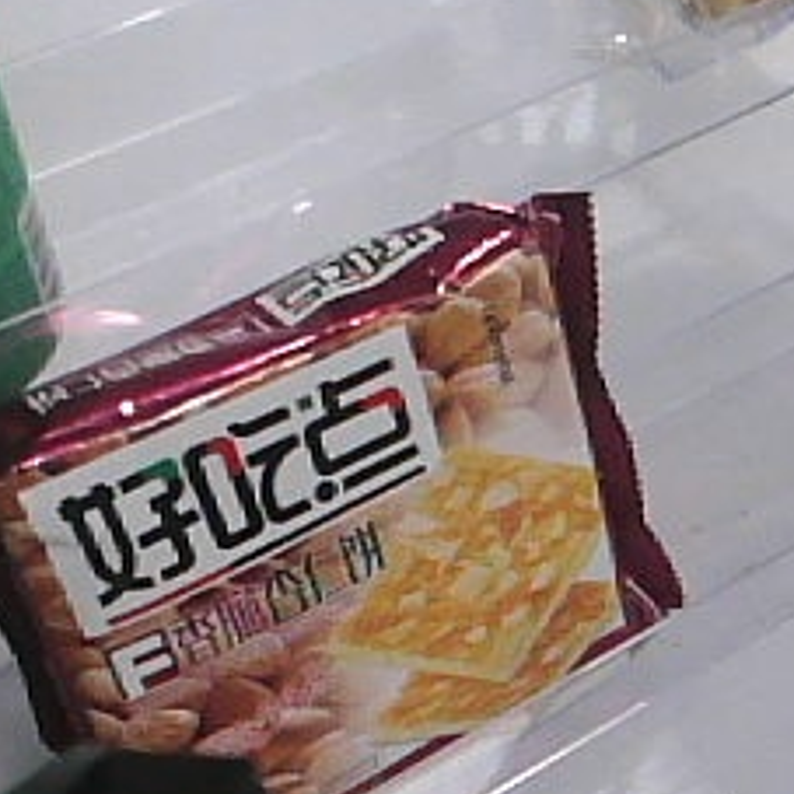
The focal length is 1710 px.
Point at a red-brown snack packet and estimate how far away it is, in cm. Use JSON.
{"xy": [320, 529], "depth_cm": 34.7}
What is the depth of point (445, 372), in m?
0.35
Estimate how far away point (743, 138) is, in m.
0.57
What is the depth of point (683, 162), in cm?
56.3
